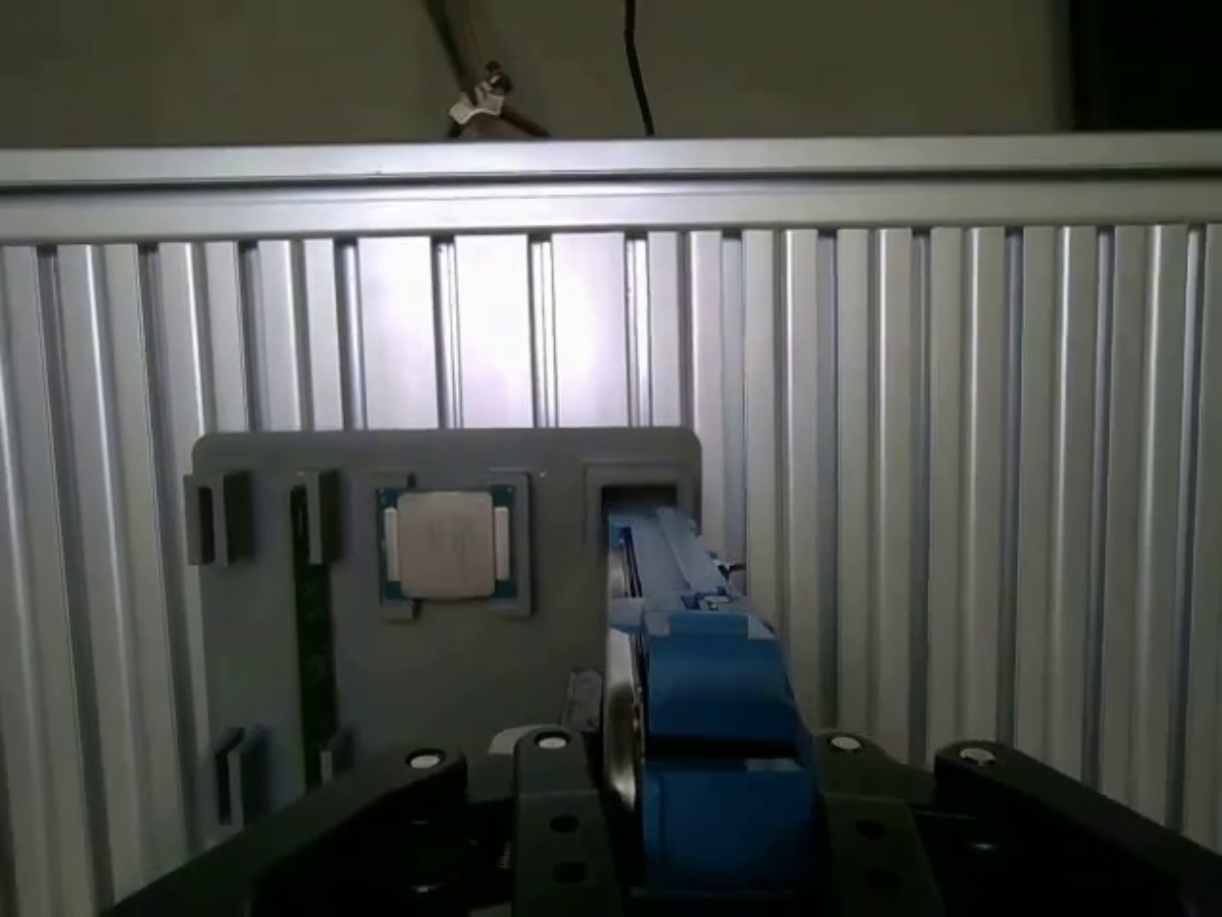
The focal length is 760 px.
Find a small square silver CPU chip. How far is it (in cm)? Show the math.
Pixel: (447, 530)
Edges: (446, 491), (446, 598)
Size in pixels = 598 - 491 = 107 px
Physical size ≈ 4.3 cm
Distance from the camera = focal length × physical size / size in pixels = 760 × 4.3 / 107 = 30.5 cm
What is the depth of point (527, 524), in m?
0.304
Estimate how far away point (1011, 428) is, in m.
0.327
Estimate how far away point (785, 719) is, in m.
0.107
